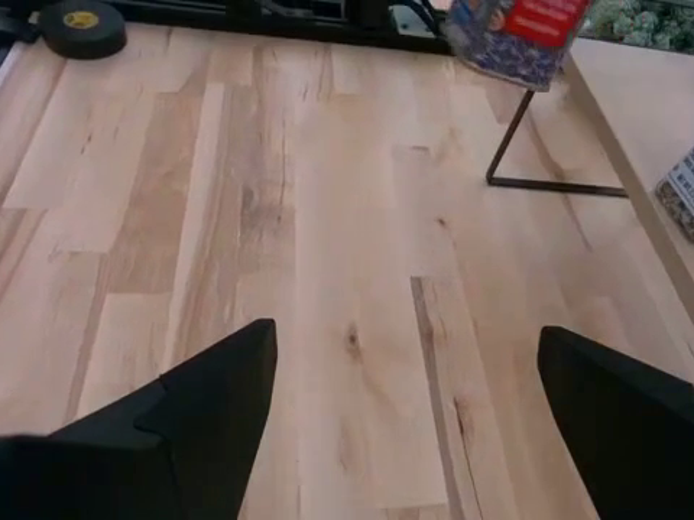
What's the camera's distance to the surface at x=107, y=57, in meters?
0.482 m from the camera.
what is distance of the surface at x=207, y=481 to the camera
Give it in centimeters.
It's 7.2 cm away.
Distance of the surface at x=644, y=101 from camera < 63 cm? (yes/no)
yes
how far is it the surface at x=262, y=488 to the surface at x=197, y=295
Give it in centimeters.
Somewhere around 14.0 cm.
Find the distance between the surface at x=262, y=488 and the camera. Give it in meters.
Somewhere near 0.275 m.
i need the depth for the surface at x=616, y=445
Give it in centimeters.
Looks like 7.7 cm.
